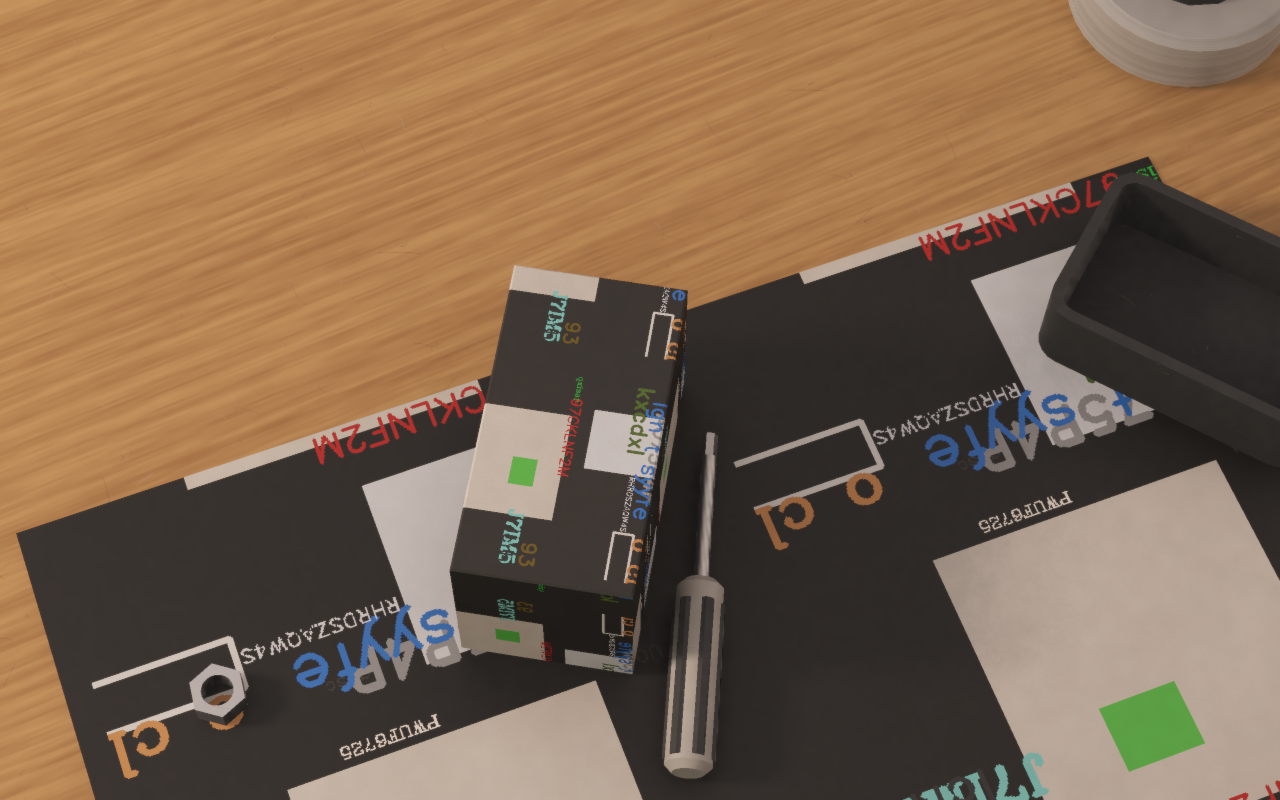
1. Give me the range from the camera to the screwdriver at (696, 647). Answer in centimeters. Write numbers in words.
Ninety-eight centimetres.
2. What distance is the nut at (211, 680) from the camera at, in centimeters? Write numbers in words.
Ninety-nine centimetres.
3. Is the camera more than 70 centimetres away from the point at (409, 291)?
Yes.
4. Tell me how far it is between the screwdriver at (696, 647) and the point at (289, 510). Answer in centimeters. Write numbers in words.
Seventeen centimetres.
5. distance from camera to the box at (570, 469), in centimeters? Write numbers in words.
Ninety-five centimetres.
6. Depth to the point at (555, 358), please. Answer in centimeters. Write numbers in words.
Ninety-seven centimetres.
